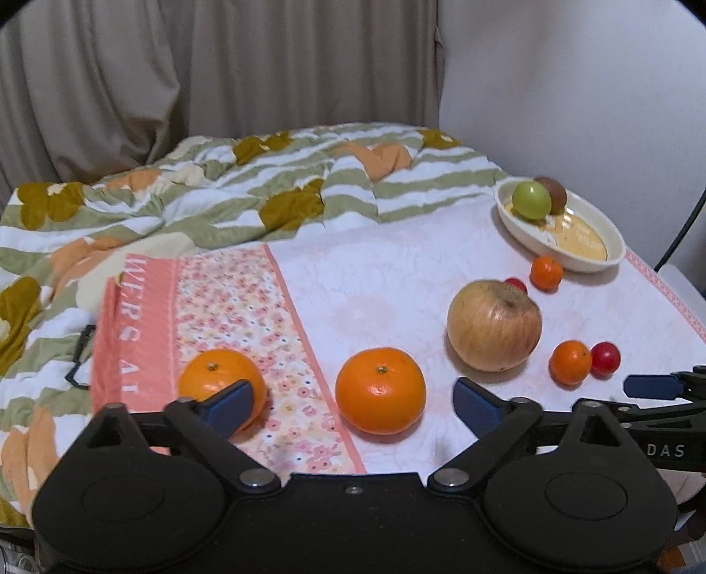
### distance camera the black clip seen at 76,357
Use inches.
17.6

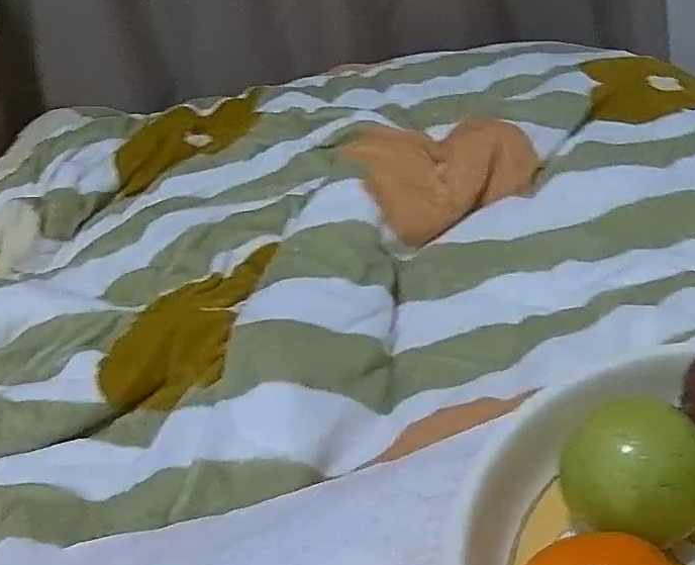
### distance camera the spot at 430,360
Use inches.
25.3

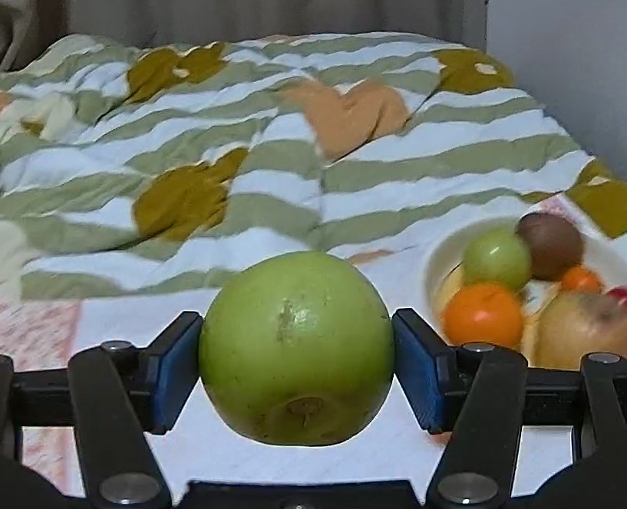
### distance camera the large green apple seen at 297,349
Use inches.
5.0

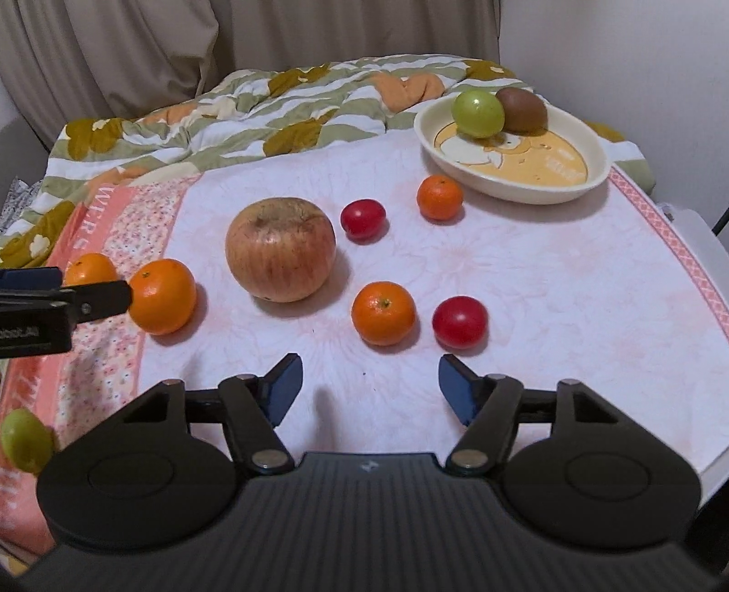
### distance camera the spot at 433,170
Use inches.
12.1

